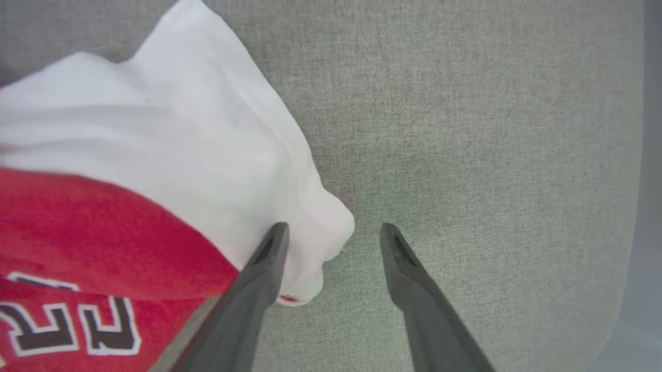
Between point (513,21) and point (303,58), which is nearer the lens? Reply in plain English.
Of the two, point (303,58) and point (513,21), the one nearest the camera is point (303,58).
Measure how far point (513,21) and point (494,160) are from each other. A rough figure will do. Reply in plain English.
Between point (513,21) and point (494,160), the distance is 3 in.
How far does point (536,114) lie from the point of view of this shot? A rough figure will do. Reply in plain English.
The depth of point (536,114) is 6 in.
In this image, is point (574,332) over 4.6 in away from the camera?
Yes
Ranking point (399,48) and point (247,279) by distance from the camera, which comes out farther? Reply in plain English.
Seen from the camera, of point (399,48) and point (247,279) the further one is point (399,48).
